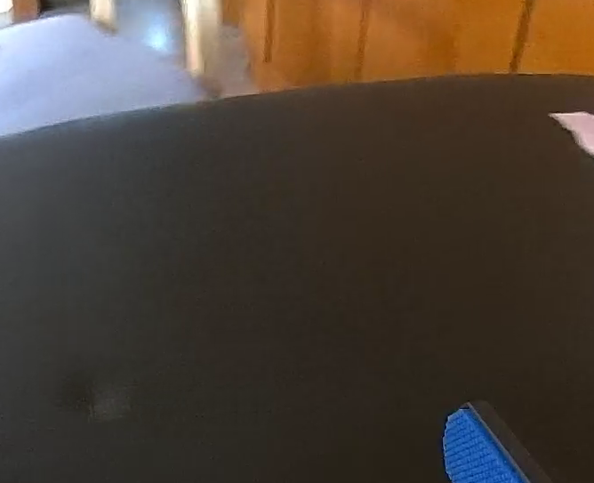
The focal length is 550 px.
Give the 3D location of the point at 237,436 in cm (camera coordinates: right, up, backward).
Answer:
(-2.1, -7.2, -19.3)

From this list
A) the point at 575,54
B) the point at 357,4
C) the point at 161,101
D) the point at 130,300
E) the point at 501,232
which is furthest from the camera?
the point at 357,4

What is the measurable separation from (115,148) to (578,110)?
16.20 inches

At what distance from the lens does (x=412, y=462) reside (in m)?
0.192

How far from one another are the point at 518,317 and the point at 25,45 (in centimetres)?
76.9

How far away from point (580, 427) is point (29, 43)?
832 mm

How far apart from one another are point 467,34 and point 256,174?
716 mm

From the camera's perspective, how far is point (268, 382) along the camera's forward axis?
0.214 m

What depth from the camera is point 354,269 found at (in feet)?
0.884

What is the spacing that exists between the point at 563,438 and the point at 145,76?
594 millimetres

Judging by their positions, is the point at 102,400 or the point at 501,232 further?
the point at 501,232

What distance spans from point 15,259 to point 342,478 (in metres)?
0.188

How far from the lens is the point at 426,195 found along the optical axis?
1.064 feet

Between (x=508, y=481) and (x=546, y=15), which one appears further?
(x=546, y=15)

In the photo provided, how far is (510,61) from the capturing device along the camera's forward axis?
2.690 ft

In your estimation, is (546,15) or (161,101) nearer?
(161,101)

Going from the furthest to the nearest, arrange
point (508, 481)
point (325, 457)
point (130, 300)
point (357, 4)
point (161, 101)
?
point (357, 4), point (161, 101), point (130, 300), point (325, 457), point (508, 481)

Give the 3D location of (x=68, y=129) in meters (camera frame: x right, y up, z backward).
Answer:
(-0.156, 0.079, -0.351)

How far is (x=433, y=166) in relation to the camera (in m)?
0.352

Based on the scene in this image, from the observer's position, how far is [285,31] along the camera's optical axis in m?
1.365

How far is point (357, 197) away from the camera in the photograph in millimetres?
315

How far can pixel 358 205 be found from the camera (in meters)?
0.310

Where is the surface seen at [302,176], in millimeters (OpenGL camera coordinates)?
(4, 39, -327)
